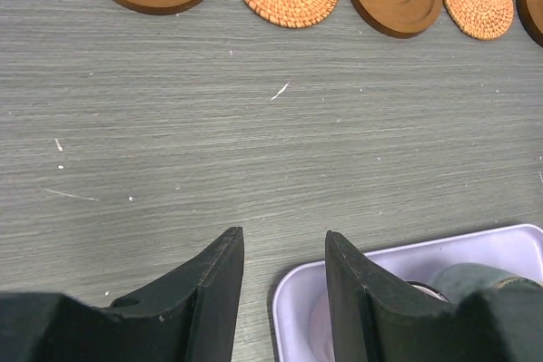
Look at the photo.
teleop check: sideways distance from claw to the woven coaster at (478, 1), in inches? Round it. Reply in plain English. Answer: With respect to the gripper tips, the lateral displacement of the woven coaster at (478, 1) is 9 in right.
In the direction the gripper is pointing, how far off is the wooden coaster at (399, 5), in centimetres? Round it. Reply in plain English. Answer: The forward distance from the fingertips along the gripper's pointing direction to the wooden coaster at (399, 5) is 31 cm.
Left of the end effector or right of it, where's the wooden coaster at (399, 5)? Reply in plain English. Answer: Measured against the claw, the wooden coaster at (399, 5) lies right.
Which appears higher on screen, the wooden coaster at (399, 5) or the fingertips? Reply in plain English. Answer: In the camera image, the wooden coaster at (399, 5) appears higher than the fingertips.
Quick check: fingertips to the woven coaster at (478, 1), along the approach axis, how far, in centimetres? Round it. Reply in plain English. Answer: The remaining forward travel before the fingers are even with the woven coaster at (478, 1) is 35 cm.
